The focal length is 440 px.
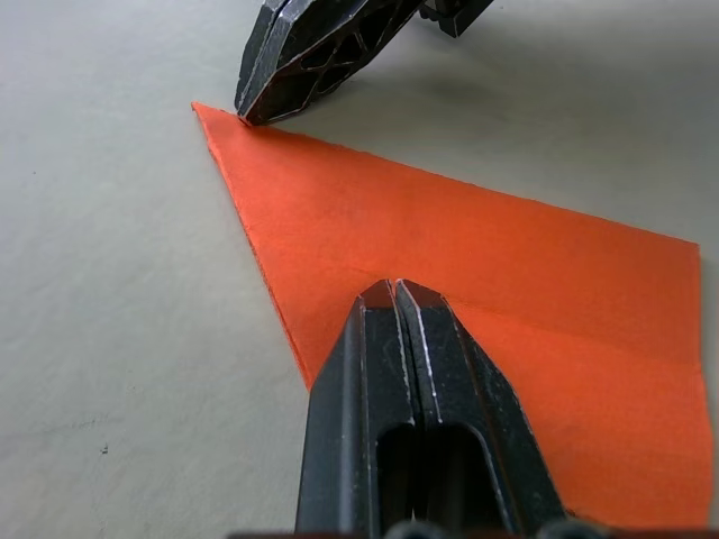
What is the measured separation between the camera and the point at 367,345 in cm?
6.8

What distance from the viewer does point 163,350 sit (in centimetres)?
9.5

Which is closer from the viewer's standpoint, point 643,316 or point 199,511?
point 199,511

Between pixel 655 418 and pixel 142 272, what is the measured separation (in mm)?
118

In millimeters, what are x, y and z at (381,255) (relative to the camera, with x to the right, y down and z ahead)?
(5, -3, 107)

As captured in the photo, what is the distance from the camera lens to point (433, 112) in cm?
13.7

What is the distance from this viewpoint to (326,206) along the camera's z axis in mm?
114

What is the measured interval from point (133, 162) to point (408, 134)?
79mm

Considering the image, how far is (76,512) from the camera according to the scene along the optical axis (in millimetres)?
78

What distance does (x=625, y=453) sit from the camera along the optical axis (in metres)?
0.086

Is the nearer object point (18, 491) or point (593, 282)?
point (18, 491)

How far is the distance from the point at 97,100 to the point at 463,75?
0.118 m

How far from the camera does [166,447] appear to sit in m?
0.085

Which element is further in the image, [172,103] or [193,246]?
[172,103]

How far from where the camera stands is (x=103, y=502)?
79 millimetres

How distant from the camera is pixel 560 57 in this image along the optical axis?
0.157 metres

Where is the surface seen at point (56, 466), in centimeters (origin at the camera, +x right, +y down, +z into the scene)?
(-5.7, 3.7, 8.2)

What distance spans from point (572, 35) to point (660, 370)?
0.423 ft

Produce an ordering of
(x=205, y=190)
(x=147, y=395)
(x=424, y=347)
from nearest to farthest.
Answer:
(x=424, y=347) → (x=147, y=395) → (x=205, y=190)

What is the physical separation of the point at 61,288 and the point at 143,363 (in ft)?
0.095

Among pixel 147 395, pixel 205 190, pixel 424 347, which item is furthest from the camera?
pixel 205 190

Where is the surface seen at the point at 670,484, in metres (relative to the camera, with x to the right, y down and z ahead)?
(0.060, 0.042, 0.084)
